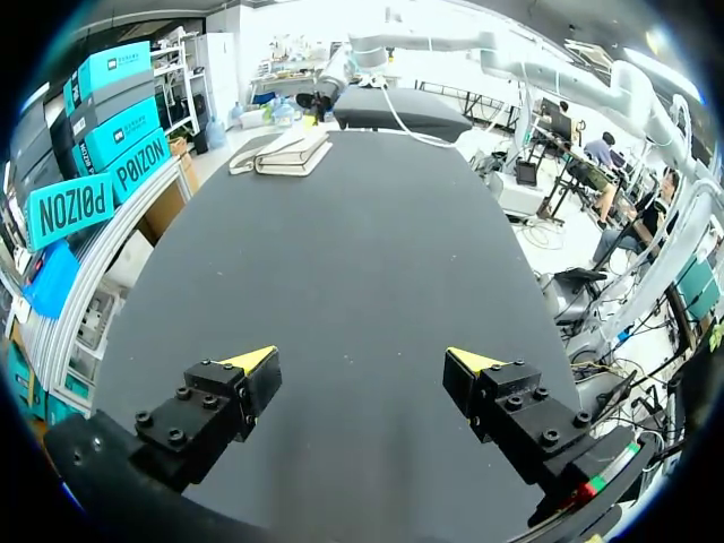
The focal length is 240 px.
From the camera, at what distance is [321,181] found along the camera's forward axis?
0.472 m

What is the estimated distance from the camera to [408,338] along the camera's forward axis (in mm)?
260

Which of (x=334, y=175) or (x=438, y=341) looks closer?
(x=438, y=341)

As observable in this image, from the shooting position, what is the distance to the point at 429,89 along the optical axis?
3663mm

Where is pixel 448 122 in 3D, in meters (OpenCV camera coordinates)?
(0.436, -0.736, 0.982)

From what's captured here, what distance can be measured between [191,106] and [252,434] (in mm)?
3981

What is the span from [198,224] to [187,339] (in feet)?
0.804

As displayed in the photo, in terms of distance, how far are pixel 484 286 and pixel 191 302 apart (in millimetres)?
417

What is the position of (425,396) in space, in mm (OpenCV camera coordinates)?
(66, 131, 216)

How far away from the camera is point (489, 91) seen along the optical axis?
333.1cm

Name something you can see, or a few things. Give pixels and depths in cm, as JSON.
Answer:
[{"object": "bag", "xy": [283, 153], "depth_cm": 46.9}]

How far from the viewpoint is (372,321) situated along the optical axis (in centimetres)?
27.2

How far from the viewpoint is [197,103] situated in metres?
2.334

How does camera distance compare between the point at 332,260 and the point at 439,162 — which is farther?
the point at 439,162

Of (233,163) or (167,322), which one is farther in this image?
(233,163)

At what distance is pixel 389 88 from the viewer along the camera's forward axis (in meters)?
1.639

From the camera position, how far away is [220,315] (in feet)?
0.871

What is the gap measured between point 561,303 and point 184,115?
14.455 feet
